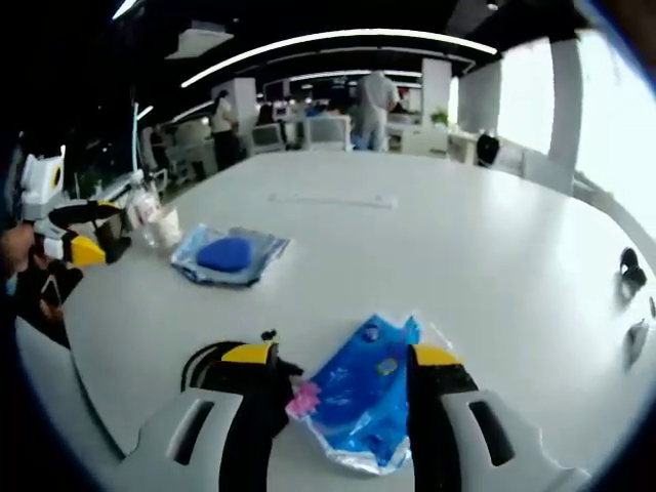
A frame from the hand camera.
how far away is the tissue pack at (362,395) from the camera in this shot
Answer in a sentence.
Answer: That's 14.2 cm.
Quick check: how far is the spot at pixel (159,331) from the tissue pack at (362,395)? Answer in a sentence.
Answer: My estimate is 26.2 cm.
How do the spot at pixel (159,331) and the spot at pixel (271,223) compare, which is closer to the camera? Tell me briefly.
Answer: The spot at pixel (159,331).
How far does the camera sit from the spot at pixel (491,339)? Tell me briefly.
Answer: Close to 18.6 cm.
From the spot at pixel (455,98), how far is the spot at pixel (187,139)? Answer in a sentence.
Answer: I get 655.1 cm.
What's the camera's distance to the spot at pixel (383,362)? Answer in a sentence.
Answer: The camera is 16.6 cm from the spot at pixel (383,362).
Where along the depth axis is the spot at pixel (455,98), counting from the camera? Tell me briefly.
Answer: 393.3 cm.
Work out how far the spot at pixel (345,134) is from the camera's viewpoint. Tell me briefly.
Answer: About 201.4 cm.
